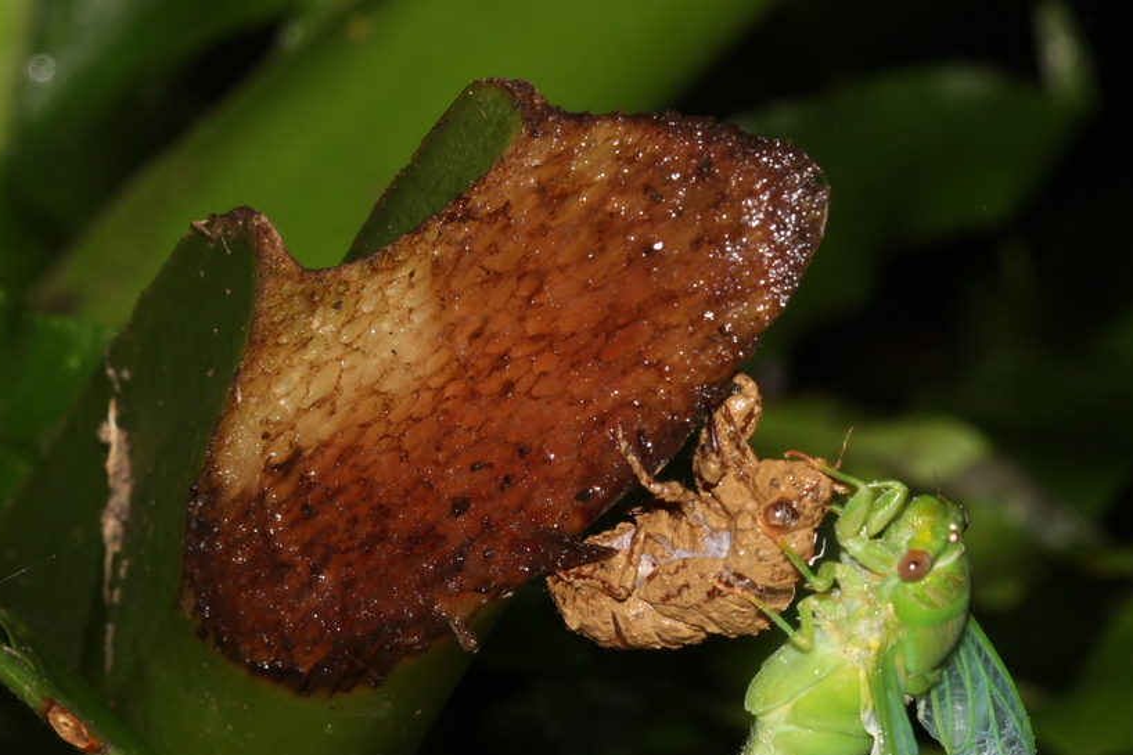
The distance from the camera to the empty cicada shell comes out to 19.4 centimetres.
